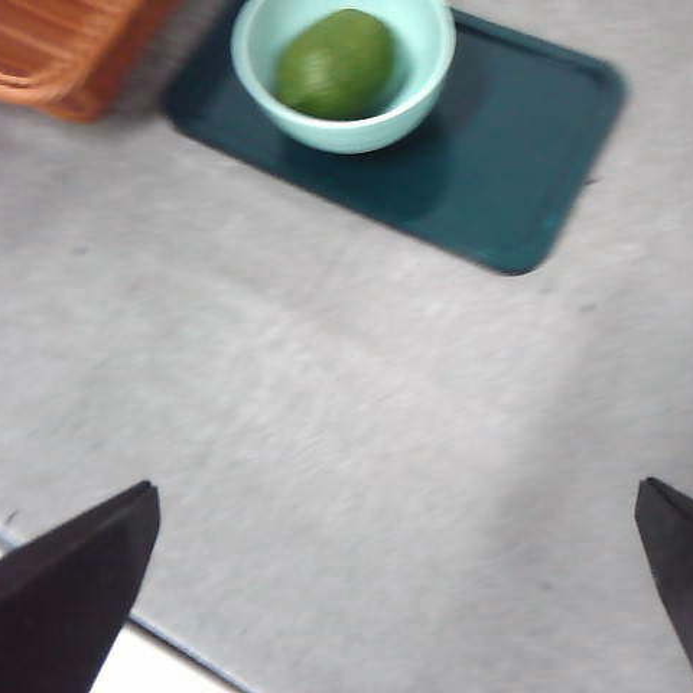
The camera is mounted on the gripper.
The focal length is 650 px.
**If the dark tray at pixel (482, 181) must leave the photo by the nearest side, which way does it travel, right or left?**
right

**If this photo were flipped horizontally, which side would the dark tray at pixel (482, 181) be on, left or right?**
left

